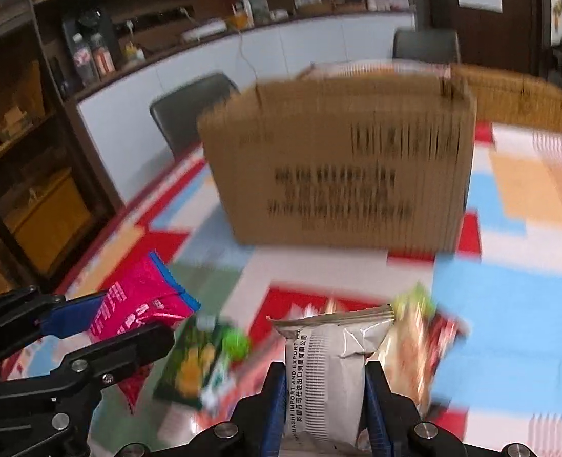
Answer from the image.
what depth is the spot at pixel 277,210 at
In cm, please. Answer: 30.3
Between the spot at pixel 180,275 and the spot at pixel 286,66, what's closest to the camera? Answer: spot at pixel 180,275
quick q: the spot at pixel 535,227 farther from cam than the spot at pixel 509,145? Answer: No.
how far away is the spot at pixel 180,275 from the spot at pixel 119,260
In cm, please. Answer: 13.2
